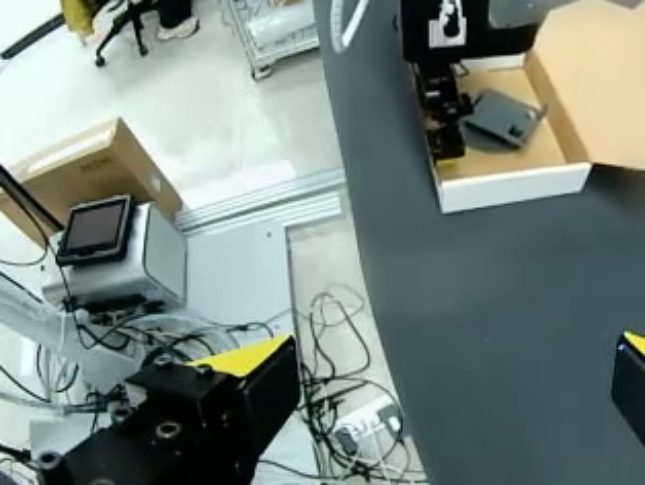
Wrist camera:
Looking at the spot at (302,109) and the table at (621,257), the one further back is the spot at (302,109).
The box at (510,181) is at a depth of 35.1 cm.
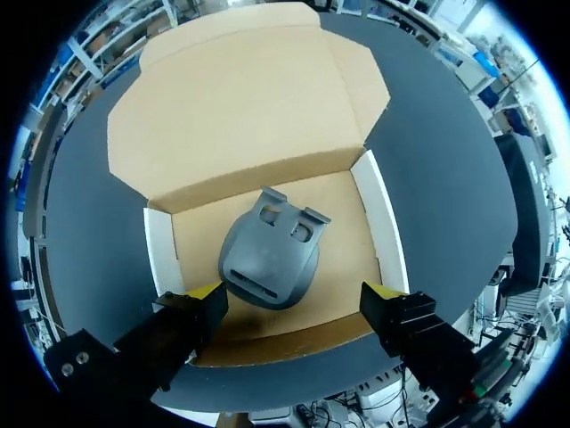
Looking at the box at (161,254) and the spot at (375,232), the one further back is the spot at (375,232).
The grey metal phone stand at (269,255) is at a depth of 14.8 cm.
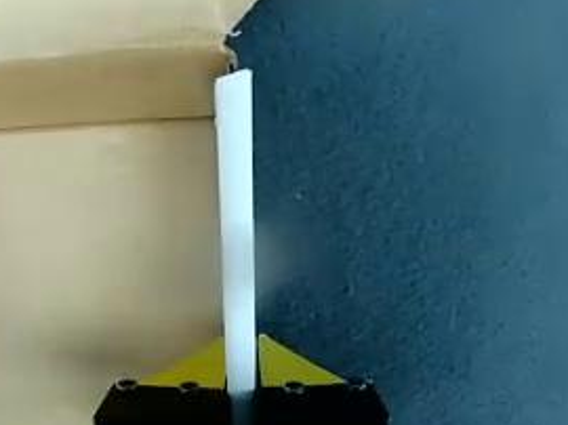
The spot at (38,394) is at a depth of 10.2 cm.
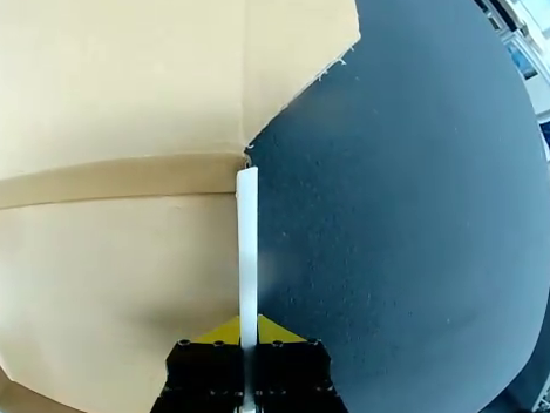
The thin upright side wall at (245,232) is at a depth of 7.4 cm.
